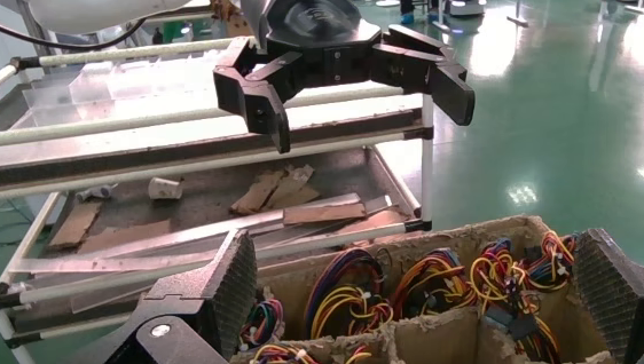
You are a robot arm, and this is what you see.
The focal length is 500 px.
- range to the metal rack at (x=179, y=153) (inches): 44.0
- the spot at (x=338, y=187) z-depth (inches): 64.7
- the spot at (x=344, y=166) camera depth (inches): 69.9
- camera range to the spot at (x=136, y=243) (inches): 56.4
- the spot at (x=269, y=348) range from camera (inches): 14.7
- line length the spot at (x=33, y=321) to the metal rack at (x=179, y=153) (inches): 21.7
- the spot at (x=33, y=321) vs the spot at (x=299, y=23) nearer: spot at (x=299, y=23)
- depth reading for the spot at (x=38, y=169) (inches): 42.8
